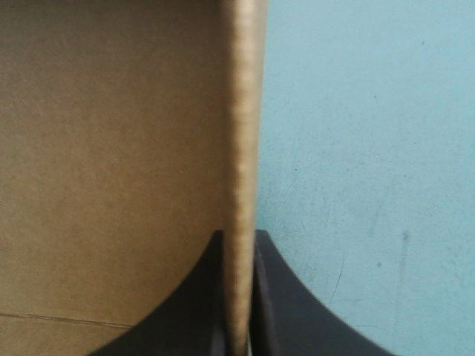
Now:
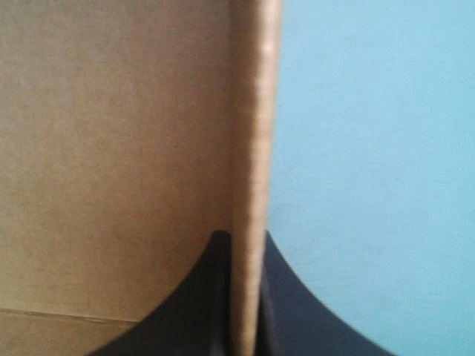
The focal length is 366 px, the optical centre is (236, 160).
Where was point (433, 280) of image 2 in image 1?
out of view
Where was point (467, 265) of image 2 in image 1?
out of view
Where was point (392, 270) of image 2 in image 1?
out of view
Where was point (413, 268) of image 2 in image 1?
out of view
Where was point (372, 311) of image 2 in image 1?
out of view
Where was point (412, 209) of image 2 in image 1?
out of view
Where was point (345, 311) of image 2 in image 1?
out of view
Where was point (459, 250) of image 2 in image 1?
out of view
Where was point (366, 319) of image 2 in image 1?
out of view
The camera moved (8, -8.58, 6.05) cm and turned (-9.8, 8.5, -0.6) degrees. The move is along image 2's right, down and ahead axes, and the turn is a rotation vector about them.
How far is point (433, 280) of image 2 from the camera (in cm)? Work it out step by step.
Same point in image 1: out of view, so can't triangulate
Depth by eye ≈ 31.4 cm
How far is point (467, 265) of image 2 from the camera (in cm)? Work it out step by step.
Same point in image 1: out of view, so can't triangulate
Depth by eye ≈ 31.5 cm
